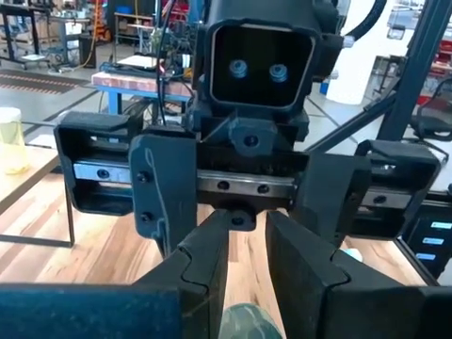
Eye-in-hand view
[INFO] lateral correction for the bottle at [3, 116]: left by 22.2 cm
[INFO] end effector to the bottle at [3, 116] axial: 19.2 cm
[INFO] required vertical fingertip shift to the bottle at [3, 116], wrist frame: up by 0.7 cm
